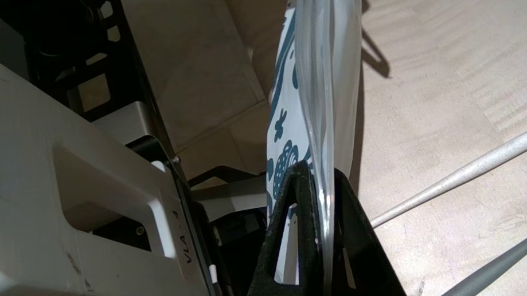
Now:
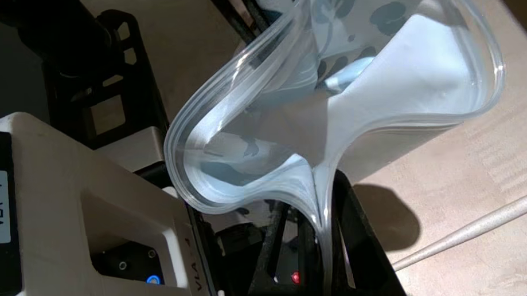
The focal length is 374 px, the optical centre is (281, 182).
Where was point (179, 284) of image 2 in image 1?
[166, 254]
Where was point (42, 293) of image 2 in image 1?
[1, 233]
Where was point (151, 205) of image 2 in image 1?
[136, 175]
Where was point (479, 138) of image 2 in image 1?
[472, 79]
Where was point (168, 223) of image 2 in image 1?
[154, 193]
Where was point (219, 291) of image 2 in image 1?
[211, 265]
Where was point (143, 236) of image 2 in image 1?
[128, 208]
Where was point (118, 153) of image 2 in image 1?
[103, 130]
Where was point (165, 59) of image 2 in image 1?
[157, 54]
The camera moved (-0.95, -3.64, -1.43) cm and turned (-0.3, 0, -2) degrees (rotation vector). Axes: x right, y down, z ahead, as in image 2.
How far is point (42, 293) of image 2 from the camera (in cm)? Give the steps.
Same point in image 1: (1, 233)
Lens distortion: small
Corrected for the turn = (1, 233) rotated by (0.3, 0, 2) degrees = (0, 221)
Shift in y = 221 - 293 = -72 px
Pixels from centre = 221 - 182 = 39 px
Depth = (focal length × move down - pixels from centre × move ahead) / shift = (374 × (-3.64) - 39 × (-1.43)) / (-72) = (-1361.36 - (-55.77)) / (-72) = -1305.59 / (-72) = 18.1 cm
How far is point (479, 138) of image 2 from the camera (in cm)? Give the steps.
Same point in image 1: (472, 79)
Lens distortion: small
Corrected for the turn = (472, 79) rotated by (0.3, 0, 2) degrees = (476, 84)
Shift in y = 84 - 138 = -54 px
Pixels from centre = 84 - 182 = -98 px
Depth = (focal length × move down - pixels from centre × move ahead) / shift = (374 × (-3.64) - (-98) × (-1.43)) / (-54) = (-1361.36 - 140.14) / (-54) = -1501.5 / (-54) = 27.8 cm
